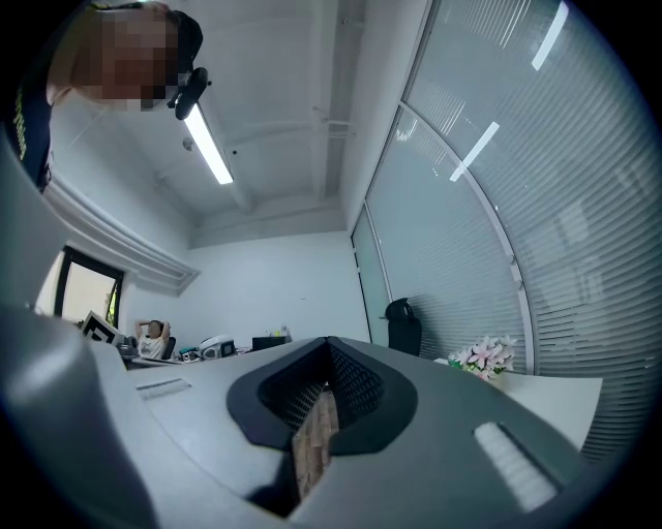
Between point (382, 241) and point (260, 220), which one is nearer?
point (382, 241)

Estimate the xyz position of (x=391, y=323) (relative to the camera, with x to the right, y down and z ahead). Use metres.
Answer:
(0.513, 0.535, 1.238)

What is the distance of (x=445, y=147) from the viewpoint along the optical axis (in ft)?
1.946

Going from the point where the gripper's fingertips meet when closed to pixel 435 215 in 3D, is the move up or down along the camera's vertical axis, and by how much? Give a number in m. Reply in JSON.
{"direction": "up", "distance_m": 0.322}

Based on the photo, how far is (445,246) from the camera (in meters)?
0.755

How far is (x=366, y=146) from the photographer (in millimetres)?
1459

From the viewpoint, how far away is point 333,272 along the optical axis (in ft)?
8.103

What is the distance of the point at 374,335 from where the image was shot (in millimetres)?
1963

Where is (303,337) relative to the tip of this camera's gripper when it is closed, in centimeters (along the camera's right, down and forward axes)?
(-40.0, 104.8, 201.0)

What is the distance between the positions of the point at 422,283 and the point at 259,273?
89.27 inches

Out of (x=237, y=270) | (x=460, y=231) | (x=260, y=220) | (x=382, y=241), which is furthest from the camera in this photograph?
(x=260, y=220)

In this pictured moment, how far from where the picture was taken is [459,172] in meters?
0.560

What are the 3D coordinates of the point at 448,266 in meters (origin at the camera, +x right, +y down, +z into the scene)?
(0.644, 0.025, 0.745)

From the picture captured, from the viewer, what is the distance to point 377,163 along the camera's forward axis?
1320 mm

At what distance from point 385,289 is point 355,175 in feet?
5.080

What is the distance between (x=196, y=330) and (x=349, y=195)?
131.17 inches

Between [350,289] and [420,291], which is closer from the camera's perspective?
[420,291]

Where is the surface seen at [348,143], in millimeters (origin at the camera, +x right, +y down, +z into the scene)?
(247, -1785, 2010)

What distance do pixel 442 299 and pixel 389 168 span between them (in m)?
1.100

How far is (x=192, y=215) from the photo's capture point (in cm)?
251.8

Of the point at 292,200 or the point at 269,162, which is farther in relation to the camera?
the point at 292,200

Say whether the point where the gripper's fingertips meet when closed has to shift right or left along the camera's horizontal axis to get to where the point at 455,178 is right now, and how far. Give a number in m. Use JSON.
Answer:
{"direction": "right", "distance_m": 0.620}

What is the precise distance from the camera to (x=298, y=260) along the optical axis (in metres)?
2.497

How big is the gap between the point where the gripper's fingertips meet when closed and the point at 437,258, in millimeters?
964

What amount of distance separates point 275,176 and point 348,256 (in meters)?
1.896

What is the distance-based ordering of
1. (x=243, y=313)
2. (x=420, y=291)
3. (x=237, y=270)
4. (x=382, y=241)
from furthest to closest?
(x=237, y=270), (x=243, y=313), (x=382, y=241), (x=420, y=291)

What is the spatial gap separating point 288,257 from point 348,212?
1257mm
